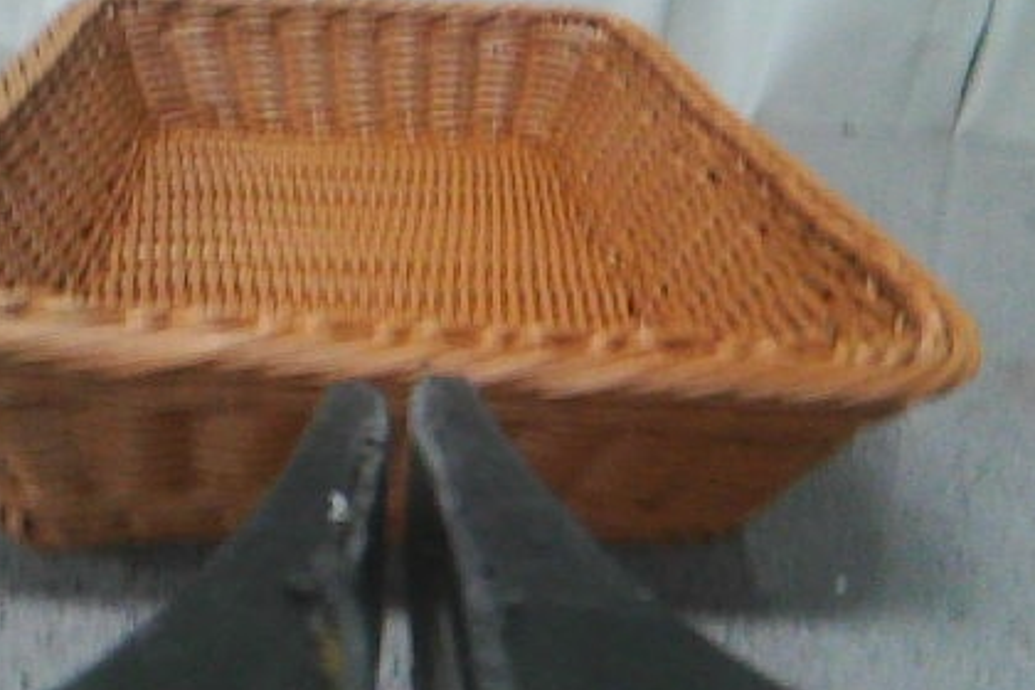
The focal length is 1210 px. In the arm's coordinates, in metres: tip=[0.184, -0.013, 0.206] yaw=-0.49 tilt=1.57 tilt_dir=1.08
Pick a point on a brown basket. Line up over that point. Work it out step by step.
Brown basket: at (223, 203)
Spot straight below the gripper: below the image
Error right in the image ≈ -0.047 m
Error up in the image ≈ 0.317 m
Image right, in the arm's axes = (cos(yaw), sin(yaw)) = (cos(-0.49), sin(-0.49)) = (0.882, -0.471)
Image up, in the arm's axes = (-sin(yaw), cos(yaw)) = (0.471, 0.882)
Move = error right * image right + error up * image up = -0.047 * (0.882, -0.471) + 0.317 * (0.471, 0.882) = (0.108, 0.302) m
New position = tip + move = (0.184, -0.013) + (0.108, 0.302) = (0.292, 0.289) m
Length of the move = sqrt(0.108^2 + 0.302^2) = 0.321 m
Already lined up (within 0.02 m)? 0.321 >= 0.02, so no
